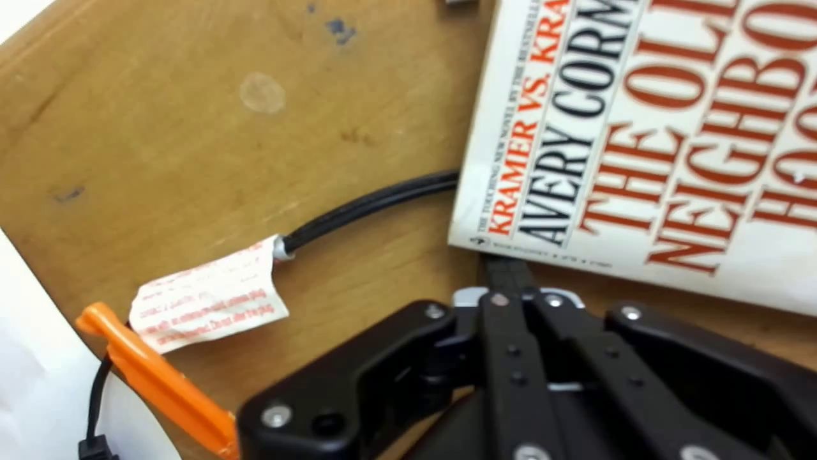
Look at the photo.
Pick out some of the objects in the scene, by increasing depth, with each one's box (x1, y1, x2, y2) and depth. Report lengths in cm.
1. black power cord: [79, 170, 459, 460], 17.0 cm
2. orange plastic clip: [77, 303, 239, 460], 17.7 cm

